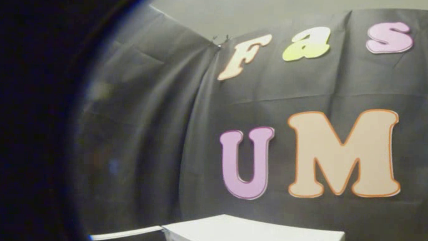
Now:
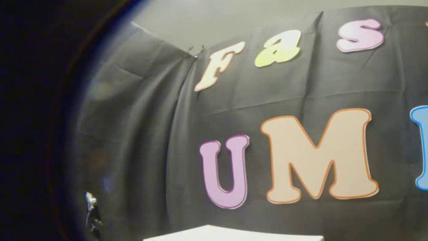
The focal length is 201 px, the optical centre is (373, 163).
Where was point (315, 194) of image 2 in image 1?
[337, 190]
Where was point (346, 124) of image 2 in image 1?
[373, 124]
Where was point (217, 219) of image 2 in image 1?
[234, 209]
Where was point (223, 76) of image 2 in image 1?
[249, 67]
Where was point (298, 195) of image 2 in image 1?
[320, 190]
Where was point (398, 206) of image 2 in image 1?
[417, 208]
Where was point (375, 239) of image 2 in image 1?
[393, 238]
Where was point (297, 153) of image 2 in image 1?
[323, 149]
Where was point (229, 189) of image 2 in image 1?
[248, 180]
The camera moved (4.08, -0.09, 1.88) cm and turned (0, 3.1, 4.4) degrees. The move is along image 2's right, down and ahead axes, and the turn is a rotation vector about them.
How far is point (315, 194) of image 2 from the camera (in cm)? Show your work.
Match in image 1: (337, 190)
Lens distortion: too large to triangulate
Estimated depth ≈ 58.8 cm
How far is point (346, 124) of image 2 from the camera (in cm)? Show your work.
Match in image 1: (373, 124)
Lens distortion: too large to triangulate
Estimated depth ≈ 60.8 cm
